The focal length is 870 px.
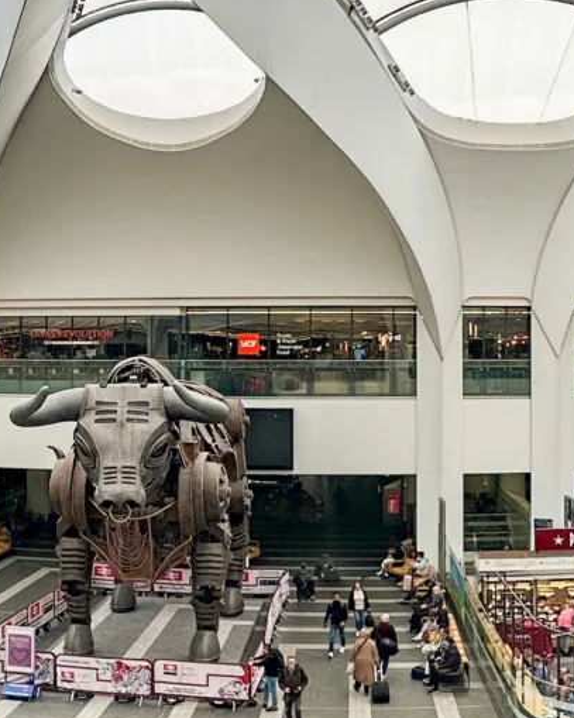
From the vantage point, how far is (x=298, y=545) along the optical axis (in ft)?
82.1

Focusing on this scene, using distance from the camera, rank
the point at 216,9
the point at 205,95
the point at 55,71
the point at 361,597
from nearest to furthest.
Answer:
the point at 216,9
the point at 361,597
the point at 55,71
the point at 205,95

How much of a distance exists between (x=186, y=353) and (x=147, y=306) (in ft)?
5.63

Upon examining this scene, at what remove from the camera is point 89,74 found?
2559 cm

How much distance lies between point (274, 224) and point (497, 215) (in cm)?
589

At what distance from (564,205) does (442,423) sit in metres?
6.39

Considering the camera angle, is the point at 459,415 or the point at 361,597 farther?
the point at 459,415

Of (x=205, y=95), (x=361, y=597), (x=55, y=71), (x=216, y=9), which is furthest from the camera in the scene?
(x=205, y=95)

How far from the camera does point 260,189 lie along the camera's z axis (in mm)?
23543

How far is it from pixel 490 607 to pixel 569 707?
4.83 m

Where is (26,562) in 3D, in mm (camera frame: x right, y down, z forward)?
(-7295, 5680, 24208)

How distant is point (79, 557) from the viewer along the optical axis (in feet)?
47.7

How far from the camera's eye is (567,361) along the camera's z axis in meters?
23.3

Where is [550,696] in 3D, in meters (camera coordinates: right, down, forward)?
(3.64, 4.65, 12.00)

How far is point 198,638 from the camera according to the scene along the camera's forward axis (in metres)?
14.2

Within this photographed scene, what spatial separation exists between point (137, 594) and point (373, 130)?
11535 mm

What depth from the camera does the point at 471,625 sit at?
1666cm

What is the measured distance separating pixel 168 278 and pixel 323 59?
943cm

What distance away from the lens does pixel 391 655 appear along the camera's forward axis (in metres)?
14.5

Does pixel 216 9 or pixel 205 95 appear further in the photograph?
pixel 205 95

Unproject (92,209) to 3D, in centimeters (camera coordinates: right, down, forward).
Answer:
(-533, -409, 2393)

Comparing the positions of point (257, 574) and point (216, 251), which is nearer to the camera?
point (257, 574)

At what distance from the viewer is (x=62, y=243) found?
24215mm
